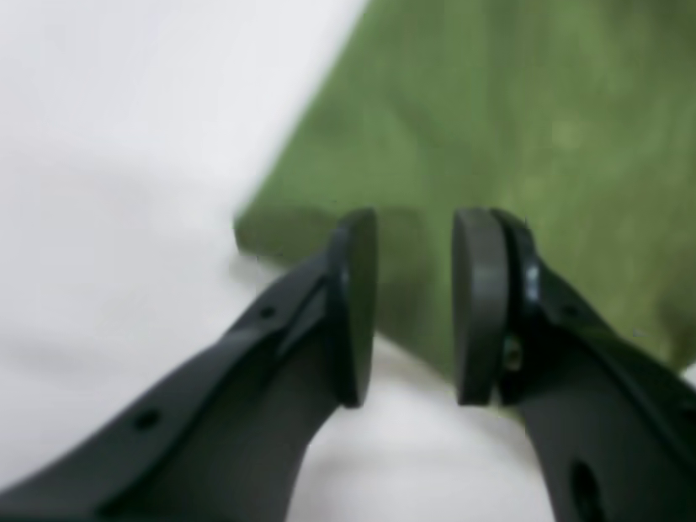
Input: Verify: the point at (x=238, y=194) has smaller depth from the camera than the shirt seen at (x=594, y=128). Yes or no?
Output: No.
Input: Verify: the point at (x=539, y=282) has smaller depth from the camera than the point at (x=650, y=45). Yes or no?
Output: Yes.
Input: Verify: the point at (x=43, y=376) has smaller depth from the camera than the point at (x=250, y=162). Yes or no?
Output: No.
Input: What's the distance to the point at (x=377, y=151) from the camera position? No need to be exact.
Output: Looks like 188 mm.
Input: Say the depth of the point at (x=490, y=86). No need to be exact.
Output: Looks like 167 mm.
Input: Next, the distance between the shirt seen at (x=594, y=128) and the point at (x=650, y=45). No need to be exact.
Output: 32 mm or so.
